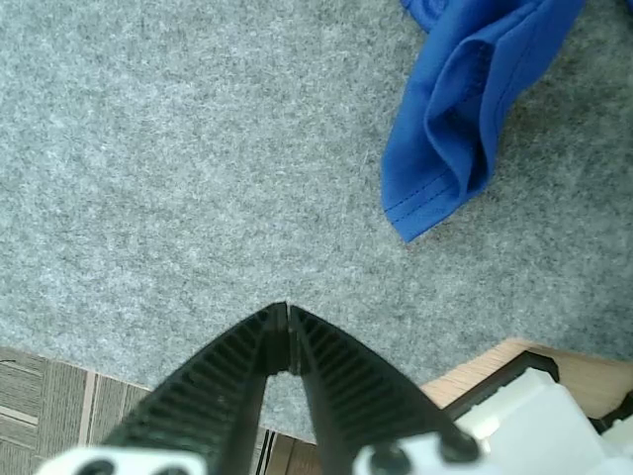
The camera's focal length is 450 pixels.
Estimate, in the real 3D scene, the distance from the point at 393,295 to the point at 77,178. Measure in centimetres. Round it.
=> 16
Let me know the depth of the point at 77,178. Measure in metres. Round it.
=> 0.21
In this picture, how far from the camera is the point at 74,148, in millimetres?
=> 209
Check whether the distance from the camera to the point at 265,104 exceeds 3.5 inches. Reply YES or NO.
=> YES
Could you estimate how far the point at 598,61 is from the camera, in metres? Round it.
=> 0.17
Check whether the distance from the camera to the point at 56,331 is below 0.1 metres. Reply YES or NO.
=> NO
